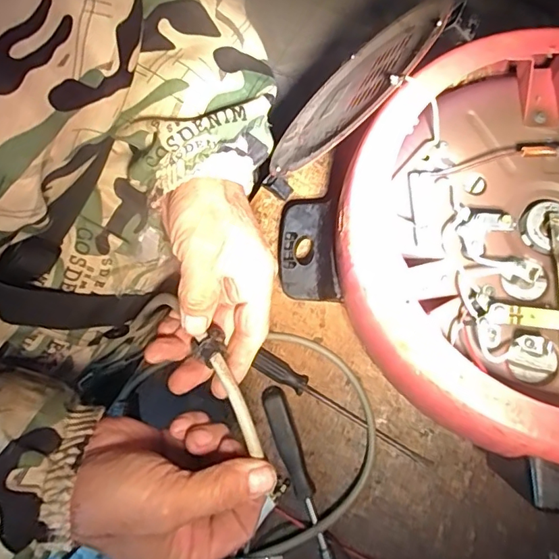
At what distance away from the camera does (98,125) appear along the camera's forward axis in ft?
0.90

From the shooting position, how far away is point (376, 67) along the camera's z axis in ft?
1.57

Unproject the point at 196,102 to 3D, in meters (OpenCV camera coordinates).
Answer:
(-0.055, -0.120, 0.309)

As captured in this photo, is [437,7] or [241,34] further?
[437,7]

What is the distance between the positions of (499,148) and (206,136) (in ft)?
0.82

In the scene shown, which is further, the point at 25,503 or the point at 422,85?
the point at 422,85

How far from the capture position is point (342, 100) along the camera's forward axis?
500 millimetres

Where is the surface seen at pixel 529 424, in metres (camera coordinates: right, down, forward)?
(0.157, 0.084, 0.321)

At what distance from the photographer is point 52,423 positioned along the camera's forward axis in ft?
1.05

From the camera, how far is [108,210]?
0.37 m

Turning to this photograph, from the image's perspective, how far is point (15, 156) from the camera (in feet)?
0.74

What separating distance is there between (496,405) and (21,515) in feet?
0.90

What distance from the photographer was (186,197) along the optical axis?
305 mm

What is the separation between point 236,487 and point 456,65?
335mm

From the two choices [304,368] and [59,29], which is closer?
[59,29]

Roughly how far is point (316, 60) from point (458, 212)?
133.1 cm

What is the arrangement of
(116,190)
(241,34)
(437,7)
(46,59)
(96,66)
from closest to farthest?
(46,59) → (96,66) → (241,34) → (116,190) → (437,7)

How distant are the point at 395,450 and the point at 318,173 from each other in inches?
12.06

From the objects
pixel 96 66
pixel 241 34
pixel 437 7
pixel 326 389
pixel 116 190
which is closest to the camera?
pixel 96 66

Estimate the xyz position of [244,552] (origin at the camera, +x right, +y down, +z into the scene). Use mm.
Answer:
(-28, 238, 524)

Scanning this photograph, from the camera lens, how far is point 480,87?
1.355 feet

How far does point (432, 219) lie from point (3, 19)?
0.31 meters

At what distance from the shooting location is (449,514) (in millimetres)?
512
